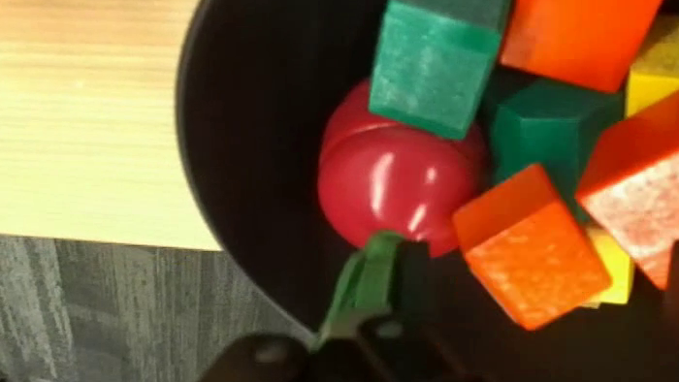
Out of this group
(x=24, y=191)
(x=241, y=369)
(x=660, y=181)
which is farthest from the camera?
(x=24, y=191)

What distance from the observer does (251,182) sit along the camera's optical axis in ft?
0.715

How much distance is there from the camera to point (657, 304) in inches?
8.31

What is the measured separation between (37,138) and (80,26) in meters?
0.063

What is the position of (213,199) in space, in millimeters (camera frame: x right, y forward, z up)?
(-34, 206, -3)

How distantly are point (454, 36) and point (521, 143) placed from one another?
0.044m

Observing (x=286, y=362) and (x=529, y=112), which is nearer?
(x=286, y=362)

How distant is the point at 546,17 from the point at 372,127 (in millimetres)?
56

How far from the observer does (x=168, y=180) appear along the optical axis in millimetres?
299

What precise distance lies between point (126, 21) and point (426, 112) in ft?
0.392

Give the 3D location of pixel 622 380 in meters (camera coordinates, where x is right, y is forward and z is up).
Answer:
(0.084, 0.199, -0.056)

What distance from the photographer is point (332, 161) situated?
0.211m

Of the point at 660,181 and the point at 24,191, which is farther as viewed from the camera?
the point at 24,191

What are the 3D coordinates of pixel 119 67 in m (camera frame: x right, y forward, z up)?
(-0.076, 0.272, 0.043)

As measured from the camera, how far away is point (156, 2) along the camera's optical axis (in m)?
0.250

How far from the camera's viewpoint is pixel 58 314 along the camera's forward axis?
1920 mm

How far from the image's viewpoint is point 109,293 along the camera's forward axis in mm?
1797

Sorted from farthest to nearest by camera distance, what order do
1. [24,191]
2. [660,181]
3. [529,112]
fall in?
[24,191] > [529,112] > [660,181]

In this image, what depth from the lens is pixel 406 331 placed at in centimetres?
12.0

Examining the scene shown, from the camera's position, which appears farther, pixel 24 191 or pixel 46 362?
pixel 46 362

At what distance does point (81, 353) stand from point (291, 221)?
6.402ft

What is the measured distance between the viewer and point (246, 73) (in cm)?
20.3

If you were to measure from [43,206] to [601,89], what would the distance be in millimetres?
247
